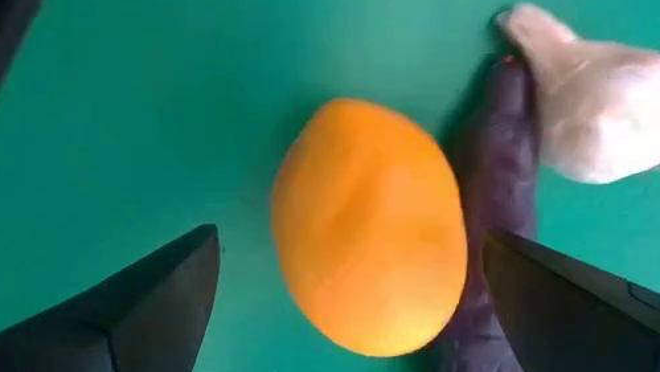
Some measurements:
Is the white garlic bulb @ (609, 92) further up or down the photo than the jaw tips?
up
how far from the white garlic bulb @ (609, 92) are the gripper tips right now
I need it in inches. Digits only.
3.4
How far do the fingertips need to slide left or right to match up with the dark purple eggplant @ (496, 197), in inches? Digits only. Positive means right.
+2.0
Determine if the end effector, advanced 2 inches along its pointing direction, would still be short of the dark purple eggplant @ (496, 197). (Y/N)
N
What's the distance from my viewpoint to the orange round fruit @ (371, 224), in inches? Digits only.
4.2
